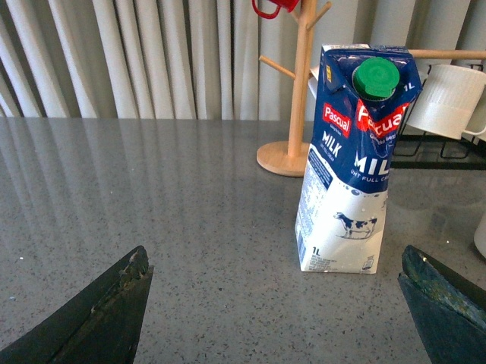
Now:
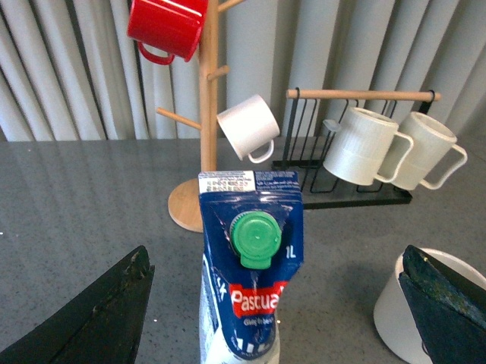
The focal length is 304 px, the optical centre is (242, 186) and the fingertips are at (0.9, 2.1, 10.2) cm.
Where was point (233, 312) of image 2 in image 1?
[359, 129]
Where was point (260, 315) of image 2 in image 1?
[381, 139]
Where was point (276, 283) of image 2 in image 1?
[398, 108]
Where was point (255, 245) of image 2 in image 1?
[378, 79]
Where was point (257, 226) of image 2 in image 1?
[379, 66]
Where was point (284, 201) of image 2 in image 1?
[398, 58]
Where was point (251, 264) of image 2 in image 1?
[375, 93]
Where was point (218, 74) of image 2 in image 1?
[316, 22]
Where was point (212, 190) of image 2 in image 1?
[336, 48]
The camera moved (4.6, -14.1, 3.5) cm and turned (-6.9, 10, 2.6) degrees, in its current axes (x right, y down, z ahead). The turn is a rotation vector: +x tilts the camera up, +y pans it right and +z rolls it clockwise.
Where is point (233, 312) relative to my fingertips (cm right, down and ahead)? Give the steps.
Match in image 1: (359, 129)
Lens distortion: small
With the camera's turn undone = (359, 129) rotated by (6.9, -10, -2.6) degrees = (300, 90)
Disparity in y = 90 − 312 = -222 px
Pixels from centre = 90 − 186 = -96 px
Depth = (focal length × move down − pixels from centre × move ahead) / disparity = (304 × (-14.1) − (-96) × 3.5) / (-222) = (-4286.4 − (-336)) / (-222) = -3950.4 / (-222) = 17.8 cm
Right of the camera = (x − centre x) × depth / focal length = (233 − 242) × 17.8 / 304 = -0.5 cm
Down from the camera = (y − centre y) × depth / focal length = (312 − 186) × 17.8 / 304 = 7.4 cm
Offset = (right, down, depth) − fingertips = (-0.5, 7.4, 17.8) − (0.9, 2.1, 10.2) = (-1.4, 5.3, 7.6) cm
Would the fingertips close on that exact spot? no
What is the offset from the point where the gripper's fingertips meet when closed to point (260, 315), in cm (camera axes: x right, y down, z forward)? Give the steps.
Match in image 1: (381, 139)
Lens distortion: small
With the camera's turn undone = (381, 139) rotated by (6.9, -10, -2.6) degrees = (321, 100)
Disparity in y = 100 − 315 = -215 px
Pixels from centre = 100 − 186 = -86 px
Depth = (focal length × move down − pixels from centre × move ahead) / disparity = (304 × (-14.1) − (-86) × 3.5) / (-215) = (-4286.4 − (-301)) / (-215) = -3985.4 / (-215) = 18.5 cm
Right of the camera = (x − centre x) × depth / focal length = (260 − 242) × 18.5 / 304 = 1.1 cm
Down from the camera = (y − centre y) × depth / focal length = (315 − 186) × 18.5 / 304 = 7.9 cm
Offset = (right, down, depth) − fingertips = (1.1, 7.9, 18.5) − (0.9, 2.1, 10.2) = (0.2, 5.8, 8.3) cm
Would the fingertips close on that exact spot? no
